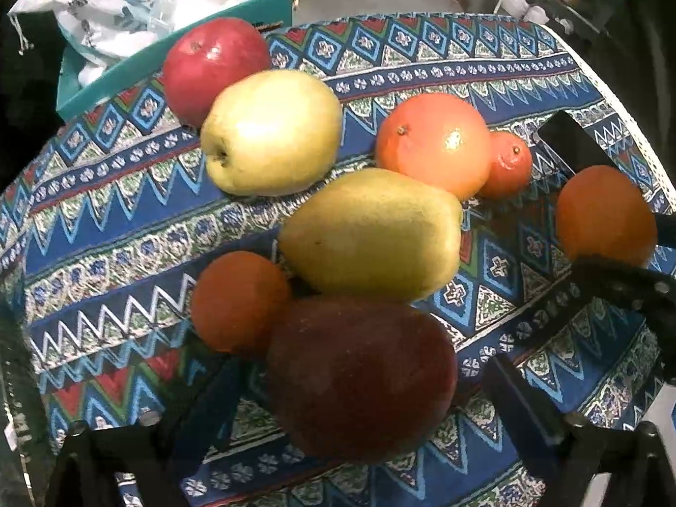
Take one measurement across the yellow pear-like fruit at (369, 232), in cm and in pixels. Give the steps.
Real size ≈ 7.4 cm
Edges: (283, 224), (460, 242)
Size in the image = √((460 − 283)² + (242 − 224)²) = 178 px
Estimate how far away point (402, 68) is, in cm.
20.7
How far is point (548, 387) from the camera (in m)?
0.141
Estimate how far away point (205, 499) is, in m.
0.102
